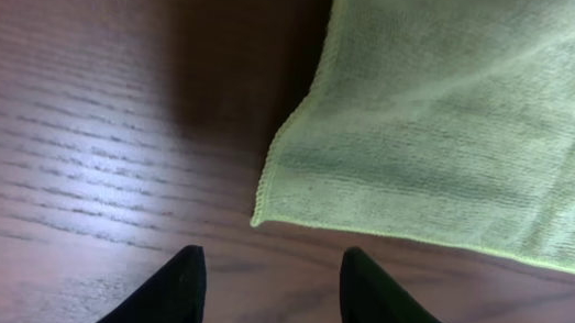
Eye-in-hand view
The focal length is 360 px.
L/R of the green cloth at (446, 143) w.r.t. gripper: right
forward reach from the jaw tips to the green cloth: 3 inches
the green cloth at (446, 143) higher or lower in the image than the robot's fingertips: higher
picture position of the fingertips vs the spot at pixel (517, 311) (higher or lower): higher
